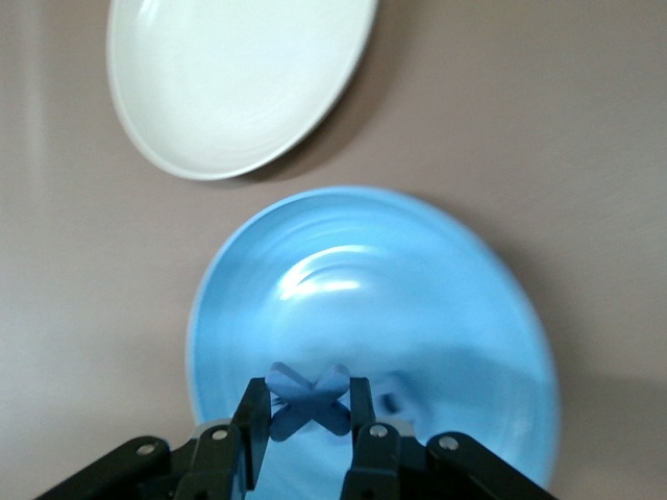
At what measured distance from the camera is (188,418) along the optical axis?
0.283m

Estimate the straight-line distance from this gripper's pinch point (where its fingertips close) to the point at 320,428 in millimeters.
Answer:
74

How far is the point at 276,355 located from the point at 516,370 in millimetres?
133

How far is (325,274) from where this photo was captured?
225 mm

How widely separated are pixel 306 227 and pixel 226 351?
0.097 metres

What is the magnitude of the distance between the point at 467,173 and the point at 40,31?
1.308 ft

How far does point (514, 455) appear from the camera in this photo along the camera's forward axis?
0.174 m

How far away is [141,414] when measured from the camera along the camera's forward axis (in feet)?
1.004

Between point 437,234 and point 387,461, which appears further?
point 437,234

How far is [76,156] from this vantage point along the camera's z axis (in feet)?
1.104

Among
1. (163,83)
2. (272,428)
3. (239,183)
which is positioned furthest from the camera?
(163,83)

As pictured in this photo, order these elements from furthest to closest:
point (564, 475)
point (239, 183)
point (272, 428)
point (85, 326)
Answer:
point (85, 326) > point (239, 183) > point (564, 475) > point (272, 428)

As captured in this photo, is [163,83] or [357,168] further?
[163,83]

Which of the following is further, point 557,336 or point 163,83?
point 163,83

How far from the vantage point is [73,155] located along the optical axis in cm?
33.8

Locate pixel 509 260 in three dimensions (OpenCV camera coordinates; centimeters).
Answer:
(8.1, 0.4, 18.8)

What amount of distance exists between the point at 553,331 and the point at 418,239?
0.240 ft

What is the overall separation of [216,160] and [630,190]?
216mm

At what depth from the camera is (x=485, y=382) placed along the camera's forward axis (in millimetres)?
185

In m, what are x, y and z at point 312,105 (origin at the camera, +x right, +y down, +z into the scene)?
(-0.013, -0.080, 0.222)

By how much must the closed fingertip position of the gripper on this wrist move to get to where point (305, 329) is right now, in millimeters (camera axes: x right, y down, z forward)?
(-7, -15, 69)

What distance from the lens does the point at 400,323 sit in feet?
0.677

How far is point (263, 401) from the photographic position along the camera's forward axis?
0.144m

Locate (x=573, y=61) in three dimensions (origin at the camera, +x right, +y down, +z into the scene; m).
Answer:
(0.104, -0.083, 0.175)

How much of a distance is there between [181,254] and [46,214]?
0.172m

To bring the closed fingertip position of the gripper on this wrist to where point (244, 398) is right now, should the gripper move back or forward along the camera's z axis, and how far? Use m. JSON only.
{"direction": "back", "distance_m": 0.022}

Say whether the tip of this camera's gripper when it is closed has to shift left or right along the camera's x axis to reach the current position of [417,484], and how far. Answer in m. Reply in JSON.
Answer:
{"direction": "right", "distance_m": 0.032}
